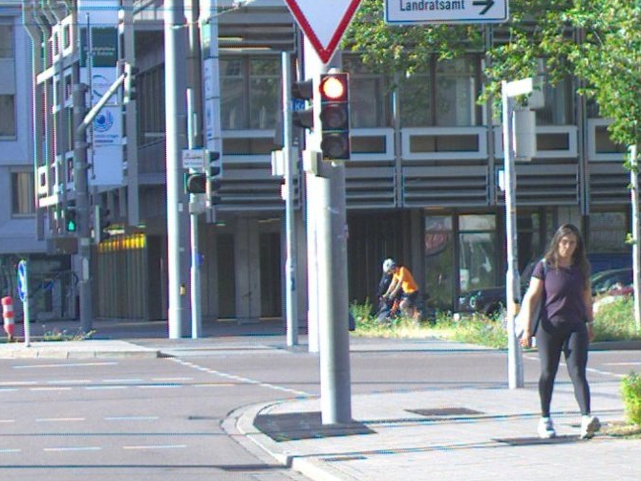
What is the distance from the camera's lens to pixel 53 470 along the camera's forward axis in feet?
83.2

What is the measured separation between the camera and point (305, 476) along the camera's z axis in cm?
2425

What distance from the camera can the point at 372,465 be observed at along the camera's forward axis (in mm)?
23854

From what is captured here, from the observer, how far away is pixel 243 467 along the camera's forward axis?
25.4 m

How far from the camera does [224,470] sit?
83.0 feet
